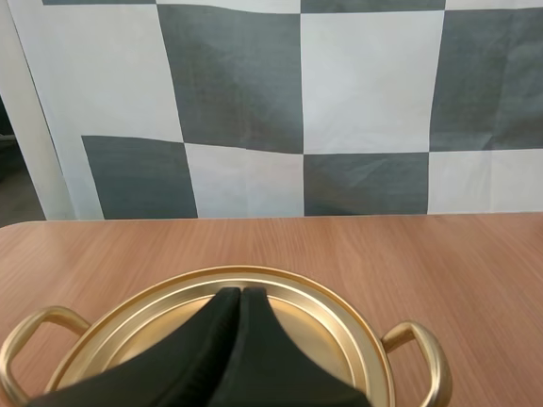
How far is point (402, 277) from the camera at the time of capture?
0.354m

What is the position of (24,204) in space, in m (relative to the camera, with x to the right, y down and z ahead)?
(-1.431, 0.009, 2.154)

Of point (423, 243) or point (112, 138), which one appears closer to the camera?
point (423, 243)

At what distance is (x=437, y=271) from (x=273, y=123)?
244mm

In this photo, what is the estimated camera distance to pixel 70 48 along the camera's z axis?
1.467ft

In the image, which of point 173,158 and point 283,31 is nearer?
point 283,31

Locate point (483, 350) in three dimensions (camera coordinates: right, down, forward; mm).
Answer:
(163, 114, 273)

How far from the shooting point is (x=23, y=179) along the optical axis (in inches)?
97.34

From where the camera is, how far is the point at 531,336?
28.2cm

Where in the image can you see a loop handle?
(426, 366)

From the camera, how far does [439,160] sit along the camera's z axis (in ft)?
1.462

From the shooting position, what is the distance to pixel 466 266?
36.4 centimetres

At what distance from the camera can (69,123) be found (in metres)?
0.498

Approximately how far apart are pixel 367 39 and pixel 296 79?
0.293ft

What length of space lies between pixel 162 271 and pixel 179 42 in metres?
0.254

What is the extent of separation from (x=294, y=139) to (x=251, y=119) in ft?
0.188

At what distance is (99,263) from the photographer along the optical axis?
39.7 centimetres

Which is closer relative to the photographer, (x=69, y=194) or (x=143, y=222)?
(x=143, y=222)
